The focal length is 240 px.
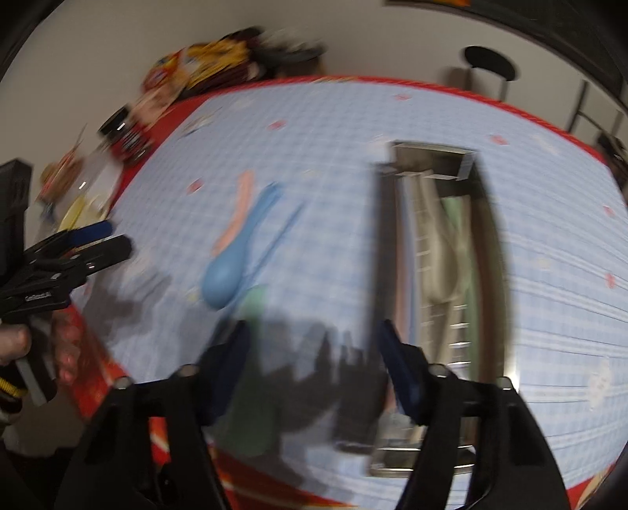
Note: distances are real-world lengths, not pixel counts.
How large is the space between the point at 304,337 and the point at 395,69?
48.96 inches

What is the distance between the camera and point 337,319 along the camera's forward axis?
192 mm

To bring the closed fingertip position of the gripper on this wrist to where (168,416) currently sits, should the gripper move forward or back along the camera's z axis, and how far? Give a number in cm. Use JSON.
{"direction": "back", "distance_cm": 8.0}

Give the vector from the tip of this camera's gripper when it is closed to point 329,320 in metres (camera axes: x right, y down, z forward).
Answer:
(0.013, 0.012, 0.064)

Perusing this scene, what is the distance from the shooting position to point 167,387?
62 millimetres

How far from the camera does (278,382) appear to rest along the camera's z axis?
0.580 ft

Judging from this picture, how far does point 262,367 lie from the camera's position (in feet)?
0.606

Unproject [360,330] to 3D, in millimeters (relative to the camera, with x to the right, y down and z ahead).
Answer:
(38, 55, 184)

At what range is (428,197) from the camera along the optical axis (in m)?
0.207

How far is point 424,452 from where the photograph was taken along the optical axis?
40mm

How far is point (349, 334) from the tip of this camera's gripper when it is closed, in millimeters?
66

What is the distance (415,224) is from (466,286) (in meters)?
0.072

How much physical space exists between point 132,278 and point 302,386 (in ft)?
0.879

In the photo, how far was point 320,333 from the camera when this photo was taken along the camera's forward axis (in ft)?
0.622

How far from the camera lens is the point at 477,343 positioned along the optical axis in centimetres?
15.1

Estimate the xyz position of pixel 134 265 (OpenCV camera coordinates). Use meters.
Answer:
(-0.253, 0.005, 0.275)

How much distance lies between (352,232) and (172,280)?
207 mm

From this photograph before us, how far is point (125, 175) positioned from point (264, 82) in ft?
1.357

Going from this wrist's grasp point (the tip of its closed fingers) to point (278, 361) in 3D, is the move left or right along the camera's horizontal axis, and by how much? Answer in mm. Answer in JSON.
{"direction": "left", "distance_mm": 28}

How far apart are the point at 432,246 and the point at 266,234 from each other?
0.162 meters

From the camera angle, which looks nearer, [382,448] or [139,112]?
[382,448]

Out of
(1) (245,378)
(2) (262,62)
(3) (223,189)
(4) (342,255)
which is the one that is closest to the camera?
(1) (245,378)

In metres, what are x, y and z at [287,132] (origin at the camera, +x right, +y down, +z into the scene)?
(-0.038, -0.196, 0.330)

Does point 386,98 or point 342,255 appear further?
point 386,98

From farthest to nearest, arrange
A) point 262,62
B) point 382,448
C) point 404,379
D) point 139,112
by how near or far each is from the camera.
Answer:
point 262,62
point 139,112
point 382,448
point 404,379

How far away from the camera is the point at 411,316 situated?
17.6cm

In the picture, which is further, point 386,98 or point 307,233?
point 386,98
